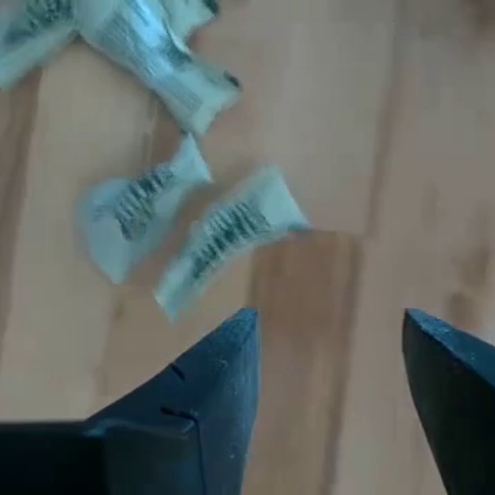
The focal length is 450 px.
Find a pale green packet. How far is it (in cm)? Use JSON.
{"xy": [257, 215], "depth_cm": 16.2}
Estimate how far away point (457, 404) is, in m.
0.08
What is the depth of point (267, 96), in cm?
16.5
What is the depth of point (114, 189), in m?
0.16
